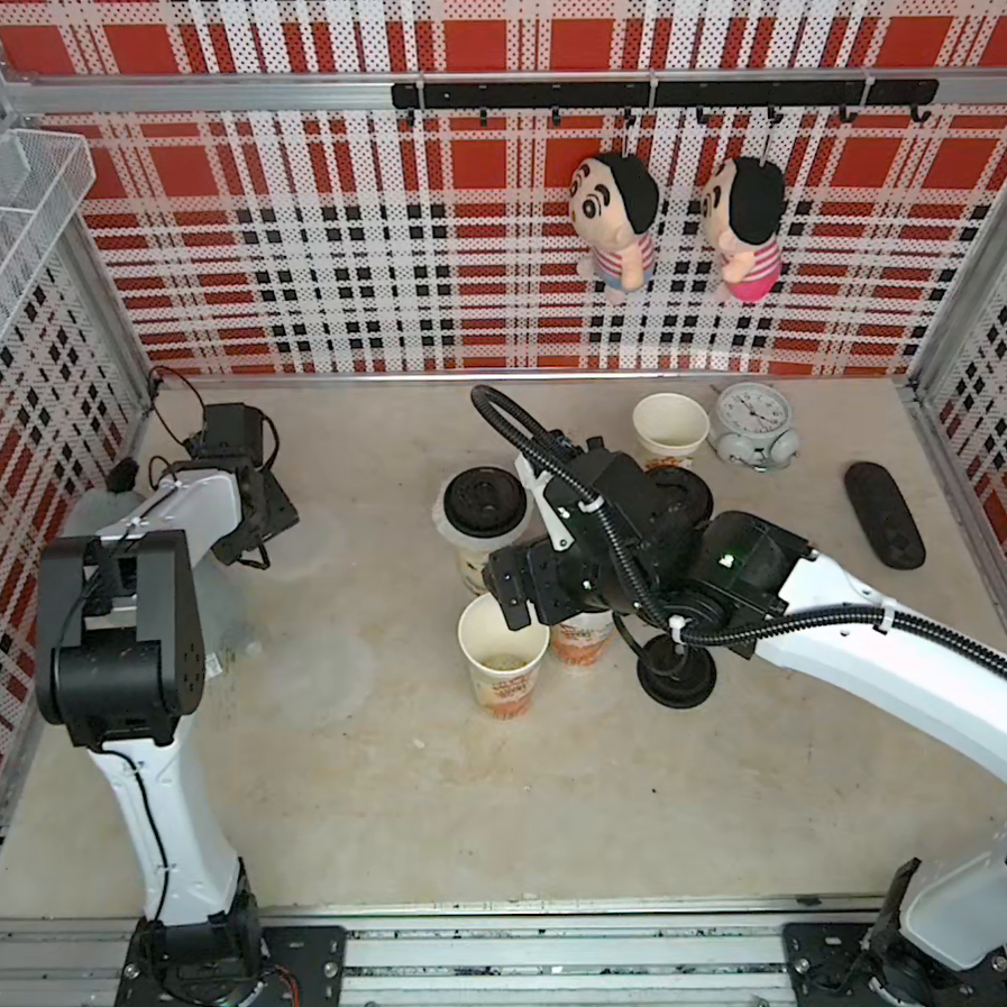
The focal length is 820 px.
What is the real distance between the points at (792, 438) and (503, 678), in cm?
55.9
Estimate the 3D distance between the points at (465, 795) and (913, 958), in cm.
42.3
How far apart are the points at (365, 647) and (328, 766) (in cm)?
14.1
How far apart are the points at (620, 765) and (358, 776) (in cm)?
27.8
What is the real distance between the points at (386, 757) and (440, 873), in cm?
13.3
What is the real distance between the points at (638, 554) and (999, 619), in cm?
70.0
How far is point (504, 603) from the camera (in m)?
0.665
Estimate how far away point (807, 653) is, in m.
0.487
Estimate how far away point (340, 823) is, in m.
0.840
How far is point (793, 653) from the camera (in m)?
0.494
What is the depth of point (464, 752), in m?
0.884
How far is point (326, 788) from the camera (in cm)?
86.8
